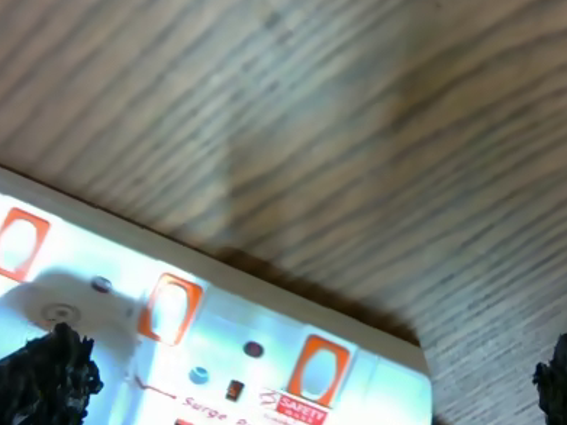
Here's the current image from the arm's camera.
Is the white power strip within a radius of 10 cm around the gripper fingertips?
A: No
B: Yes
B

